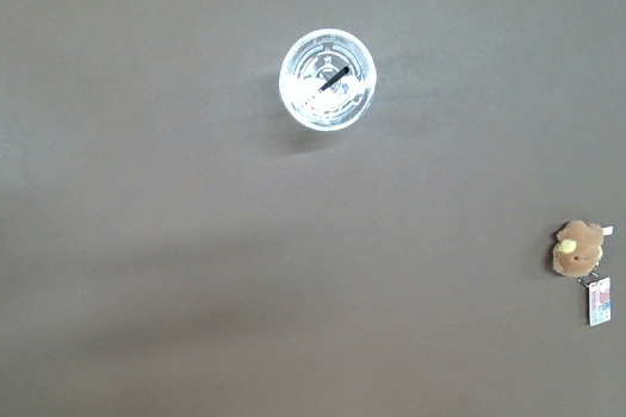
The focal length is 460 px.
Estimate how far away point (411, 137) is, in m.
0.610
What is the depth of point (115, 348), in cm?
68.7
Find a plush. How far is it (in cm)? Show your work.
Pixel: (577, 254)
Opposite edges: (571, 277), (584, 222)
Apparent size = sqrt((584 - 571)**2 + (277 - 222)**2) = 57 px
Actual size ~ 7.6 cm
Depth = focal length * actual size / apparent size = 460 * 7.6 / 57 = 61.3 cm
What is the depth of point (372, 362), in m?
0.696
